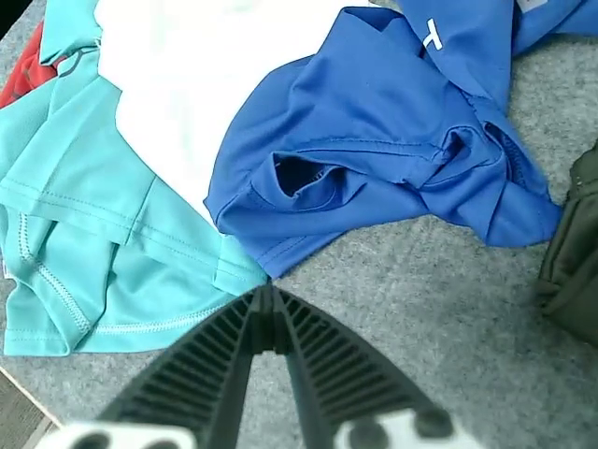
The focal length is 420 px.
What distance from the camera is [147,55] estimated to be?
0.273 metres

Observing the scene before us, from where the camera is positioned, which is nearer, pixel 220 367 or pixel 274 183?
pixel 220 367

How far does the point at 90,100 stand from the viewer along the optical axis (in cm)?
26.4

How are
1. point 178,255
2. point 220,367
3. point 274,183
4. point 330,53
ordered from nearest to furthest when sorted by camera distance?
1. point 220,367
2. point 274,183
3. point 330,53
4. point 178,255

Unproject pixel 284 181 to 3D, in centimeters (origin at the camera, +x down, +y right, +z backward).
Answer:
(-2.5, -0.7, -24.2)

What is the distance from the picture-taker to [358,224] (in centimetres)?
26.3

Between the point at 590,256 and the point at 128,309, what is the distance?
0.276 m

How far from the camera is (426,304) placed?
0.252m

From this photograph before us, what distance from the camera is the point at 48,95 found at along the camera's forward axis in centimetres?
26.1

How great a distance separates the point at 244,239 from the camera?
10.43 inches

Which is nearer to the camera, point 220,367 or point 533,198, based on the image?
point 220,367

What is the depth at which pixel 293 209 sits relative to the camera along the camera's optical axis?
9.69 inches

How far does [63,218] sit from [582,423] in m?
0.325

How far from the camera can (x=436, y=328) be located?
248 millimetres

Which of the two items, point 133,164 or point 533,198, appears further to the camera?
point 133,164

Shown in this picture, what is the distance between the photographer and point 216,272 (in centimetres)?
27.8

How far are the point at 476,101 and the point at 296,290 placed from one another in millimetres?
151

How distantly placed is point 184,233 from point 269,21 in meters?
0.154

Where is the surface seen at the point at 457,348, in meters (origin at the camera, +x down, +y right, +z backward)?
(0.071, 0.092, -0.244)

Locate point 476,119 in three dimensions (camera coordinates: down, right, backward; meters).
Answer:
(-0.056, 0.095, -0.223)

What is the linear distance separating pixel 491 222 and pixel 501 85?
78mm

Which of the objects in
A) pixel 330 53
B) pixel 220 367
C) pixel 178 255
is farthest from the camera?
pixel 178 255

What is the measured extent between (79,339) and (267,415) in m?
0.133
